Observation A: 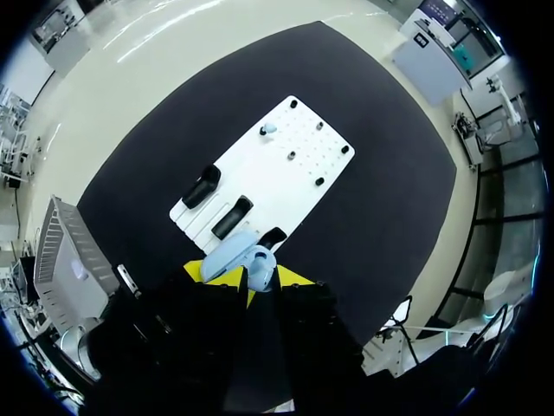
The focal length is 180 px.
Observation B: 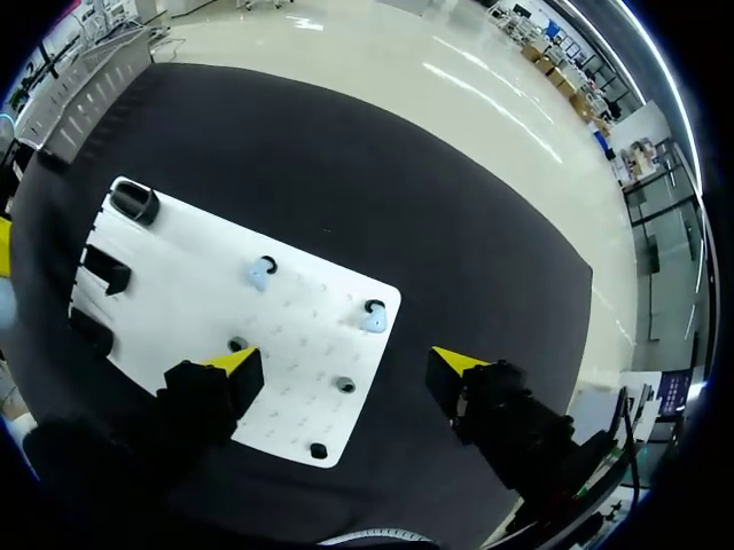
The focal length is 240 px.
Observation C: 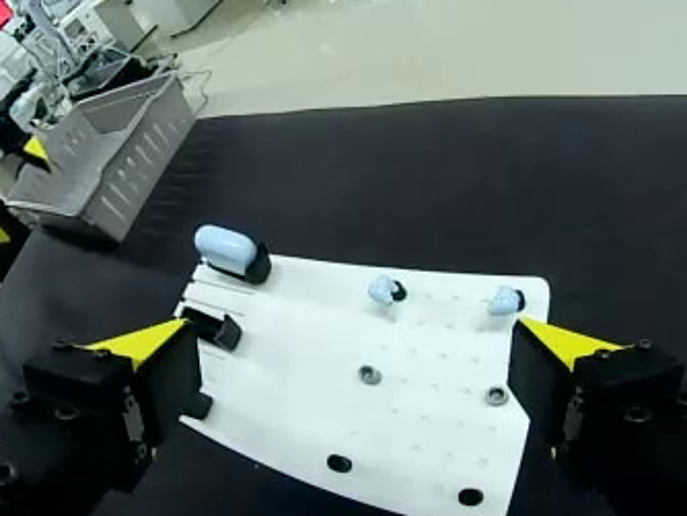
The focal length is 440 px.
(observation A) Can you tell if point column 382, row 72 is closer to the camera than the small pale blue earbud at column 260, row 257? no
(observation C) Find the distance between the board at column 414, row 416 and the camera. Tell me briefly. 24.7 cm from the camera.
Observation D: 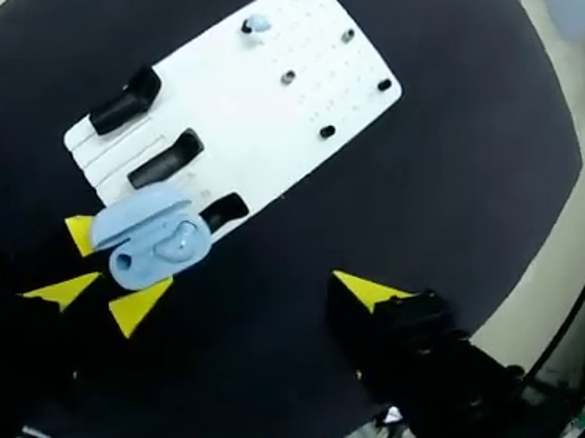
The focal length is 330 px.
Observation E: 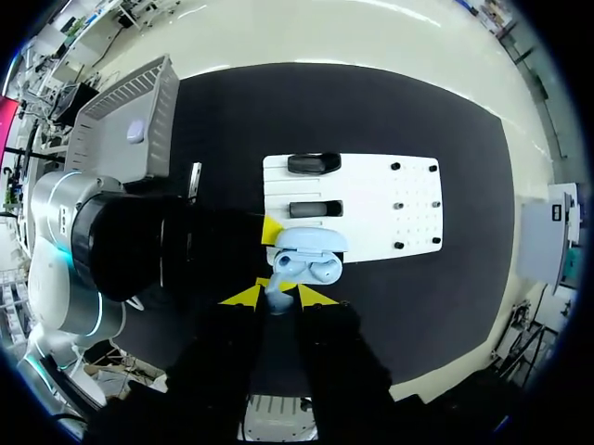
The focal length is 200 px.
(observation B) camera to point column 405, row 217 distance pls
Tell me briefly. That's 19.7 cm.
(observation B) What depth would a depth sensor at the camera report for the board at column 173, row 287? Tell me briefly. It's about 14.6 cm away.
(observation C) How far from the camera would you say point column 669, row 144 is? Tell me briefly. Estimated at 25.2 cm.
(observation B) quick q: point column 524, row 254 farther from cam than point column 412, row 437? yes
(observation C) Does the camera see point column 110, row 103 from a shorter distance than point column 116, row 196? no
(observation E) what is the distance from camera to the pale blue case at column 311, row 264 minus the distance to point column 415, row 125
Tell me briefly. -12.8 cm, approximately.
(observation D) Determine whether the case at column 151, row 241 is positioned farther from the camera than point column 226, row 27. no
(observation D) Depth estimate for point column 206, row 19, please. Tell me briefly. The depth is 25.4 cm.
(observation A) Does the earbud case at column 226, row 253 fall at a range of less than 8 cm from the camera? no
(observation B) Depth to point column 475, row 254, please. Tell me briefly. 20.6 cm.
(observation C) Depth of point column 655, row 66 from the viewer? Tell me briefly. About 114.5 cm.
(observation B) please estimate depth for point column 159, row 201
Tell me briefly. Maybe 14.8 cm.
